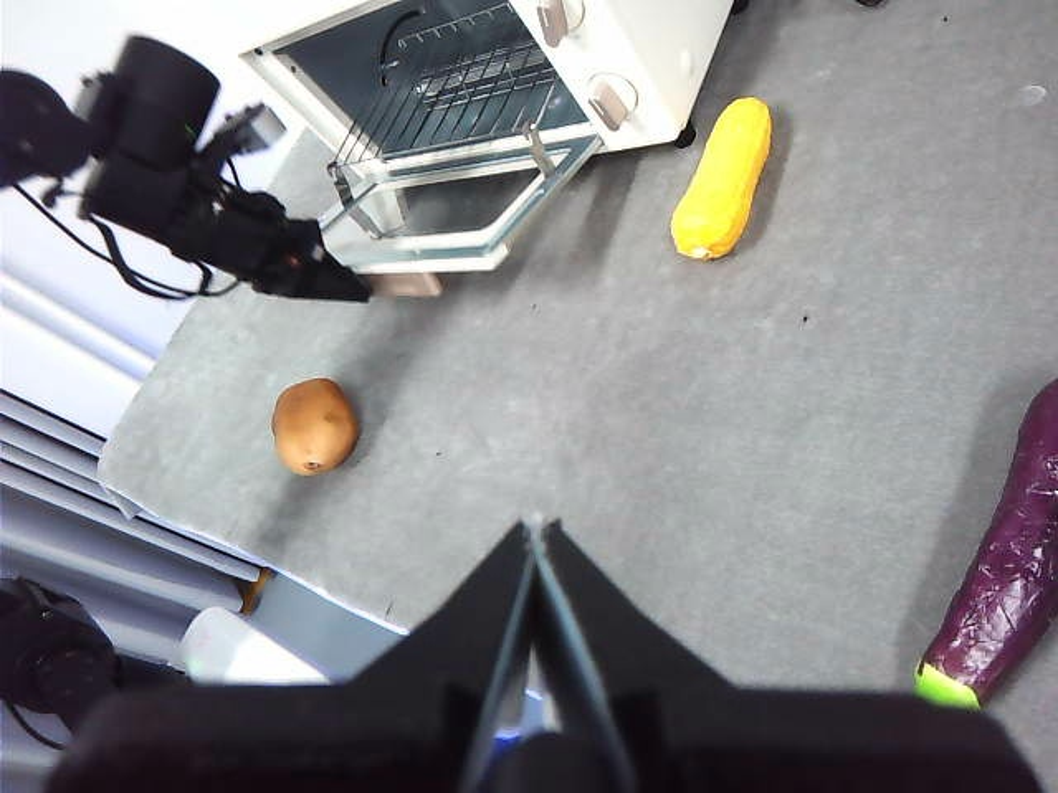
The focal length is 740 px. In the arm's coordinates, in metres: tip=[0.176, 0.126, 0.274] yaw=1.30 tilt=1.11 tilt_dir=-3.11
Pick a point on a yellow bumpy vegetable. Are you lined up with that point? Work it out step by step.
Yellow bumpy vegetable: pixel (724, 177)
Spot straight below the gripper: (854, 790)
Gap right in the image ≈ 0.013 m, after correcting for the viewing angle (in raw pixels, the point is left of the landing spot)
Gap up in the image ≈ 0.344 m
Image right, in the arm's axes = (cos(yaw), sin(yaw)) = (cos(1.30), sin(1.30)) = (0.267, 0.964)
Image up, in the arm's axes = (-sin(yaw), cos(yaw)) = (-0.964, 0.267)
Move = gap right × image right + gap up × image up = 0.013 × (0.267, 0.964) + 0.344 × (-0.964, 0.267) = (-0.328, 0.104) m
Goal = tip + move = (0.176, 0.126) + (-0.328, 0.104) = (-0.152, 0.230) m
Length of the move = √((-0.328)² + 0.104²) = 0.344 m
Lined up (within 0.02 m)? 0.344 ≥ 0.02, so no
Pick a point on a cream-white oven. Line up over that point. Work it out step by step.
Cream-white oven: pixel (647, 50)
Spot straight below the gripper: (854, 790)
Gap right in the image ≈ -0.007 m
Gap up in the image ≈ 0.416 m
Image right, in the arm's axes = (cos(yaw), sin(yaw)) = (cos(1.30), sin(1.30)) = (0.267, 0.964)
Image up, in the arm's axes = (-sin(yaw), cos(yaw)) = (-0.964, 0.267)
Move = gap right × image right + gap up × image up = -0.007 × (0.267, 0.964) + 0.416 × (-0.964, 0.267) = (-0.403, 0.104) m
Goal = tip + move = (0.176, 0.126) + (-0.403, 0.104) = (-0.227, 0.230) m
Length of the move = √((-0.403)² + 0.104²) = 0.416 m
Lined up to begin with (within 0.02 m)? 0.416 ≥ 0.02, so no
